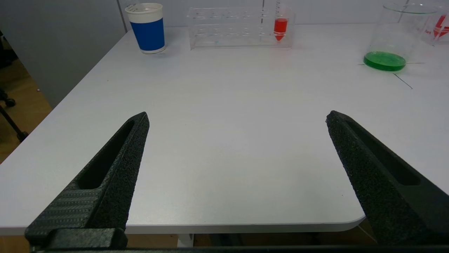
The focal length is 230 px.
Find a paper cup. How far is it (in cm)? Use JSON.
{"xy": [145, 16], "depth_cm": 46.1}
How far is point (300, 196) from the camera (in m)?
0.236
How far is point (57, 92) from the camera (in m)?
0.917
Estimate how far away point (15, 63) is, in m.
2.296
